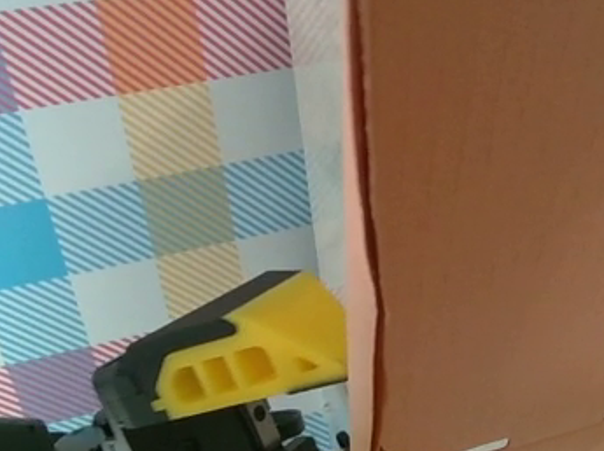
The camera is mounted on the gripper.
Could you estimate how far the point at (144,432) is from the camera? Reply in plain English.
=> That's 22.3 centimeters.
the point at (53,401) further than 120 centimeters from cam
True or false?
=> False.
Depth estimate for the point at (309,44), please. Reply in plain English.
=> Depth: 55.4 centimeters.
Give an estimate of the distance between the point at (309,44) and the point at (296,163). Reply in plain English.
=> It's about 20.2 centimeters.
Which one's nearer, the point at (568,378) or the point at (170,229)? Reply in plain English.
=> The closer one is the point at (568,378).
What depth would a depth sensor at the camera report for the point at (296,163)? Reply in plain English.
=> 74.0 centimeters from the camera.
